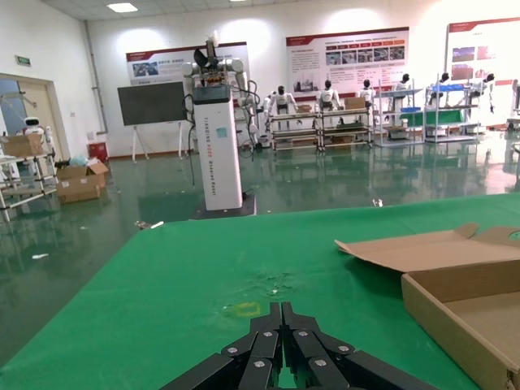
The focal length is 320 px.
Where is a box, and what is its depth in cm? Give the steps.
Pixel: (15, 145)
Endpoints: (21, 135), (22, 156)
Span in the image = sqrt((22 - 21)^2 + (156 - 135)^2) = 21 px
True span ≈ 27.3 cm
Depth = focal length * true span / span in the image = 320 * 27.3 / 21 = 416.0 cm
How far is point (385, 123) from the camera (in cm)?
594.5
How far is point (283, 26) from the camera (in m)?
6.303
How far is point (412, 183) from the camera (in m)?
3.588
